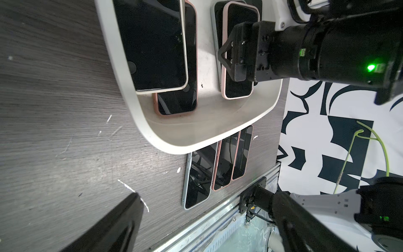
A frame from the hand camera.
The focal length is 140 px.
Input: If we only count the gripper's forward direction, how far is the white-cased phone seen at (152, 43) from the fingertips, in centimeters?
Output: 10.7
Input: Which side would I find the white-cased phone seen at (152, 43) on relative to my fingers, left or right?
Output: left
